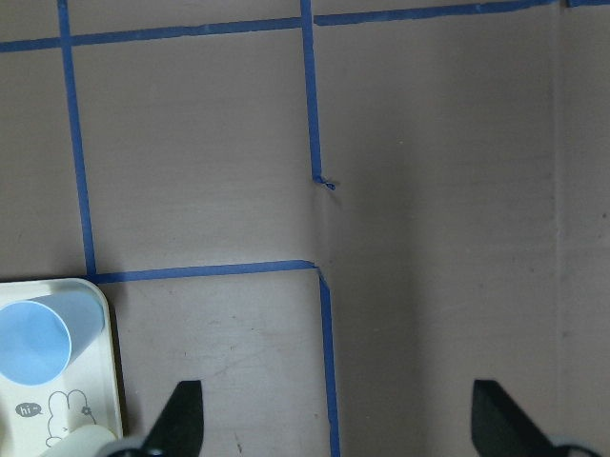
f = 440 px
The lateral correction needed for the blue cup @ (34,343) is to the left.
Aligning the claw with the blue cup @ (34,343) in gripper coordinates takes 28.4 cm to the left and 8.5 cm down.
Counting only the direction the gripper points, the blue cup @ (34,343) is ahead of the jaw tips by 26.5 cm.
